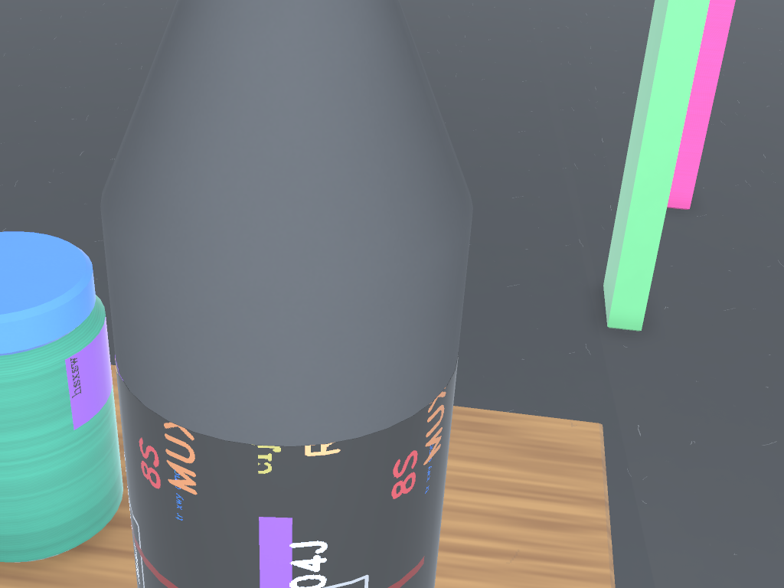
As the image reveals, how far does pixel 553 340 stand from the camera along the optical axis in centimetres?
165.7

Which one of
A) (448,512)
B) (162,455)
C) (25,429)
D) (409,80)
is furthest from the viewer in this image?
(448,512)

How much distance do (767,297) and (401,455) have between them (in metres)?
1.730

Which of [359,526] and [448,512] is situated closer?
[359,526]

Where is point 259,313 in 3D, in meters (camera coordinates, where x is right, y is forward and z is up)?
(-0.024, 0.185, -0.003)

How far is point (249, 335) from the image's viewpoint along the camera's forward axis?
188 mm

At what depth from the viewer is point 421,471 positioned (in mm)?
223

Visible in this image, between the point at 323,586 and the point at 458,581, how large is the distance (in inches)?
6.45

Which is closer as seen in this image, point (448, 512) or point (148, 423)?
point (148, 423)

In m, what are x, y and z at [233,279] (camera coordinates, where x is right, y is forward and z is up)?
(-0.028, 0.183, 0.002)

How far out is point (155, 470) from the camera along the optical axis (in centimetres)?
21.6

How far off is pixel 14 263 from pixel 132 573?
11.7cm

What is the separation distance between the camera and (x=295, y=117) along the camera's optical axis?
0.179 m

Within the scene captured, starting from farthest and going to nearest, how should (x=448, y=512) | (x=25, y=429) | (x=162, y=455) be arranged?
(x=448, y=512)
(x=25, y=429)
(x=162, y=455)

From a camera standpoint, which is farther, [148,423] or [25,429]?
[25,429]

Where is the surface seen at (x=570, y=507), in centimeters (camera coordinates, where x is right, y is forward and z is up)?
(7.1, 41.2, -8.5)

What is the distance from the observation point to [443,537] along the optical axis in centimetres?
39.4

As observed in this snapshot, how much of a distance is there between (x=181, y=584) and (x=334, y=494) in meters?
0.046

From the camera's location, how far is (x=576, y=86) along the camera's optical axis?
2.744m

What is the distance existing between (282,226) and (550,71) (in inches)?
108.69

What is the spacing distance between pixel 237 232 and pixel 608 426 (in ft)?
4.412

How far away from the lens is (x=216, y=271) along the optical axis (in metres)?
0.183

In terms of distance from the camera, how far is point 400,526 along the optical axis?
22.5 cm
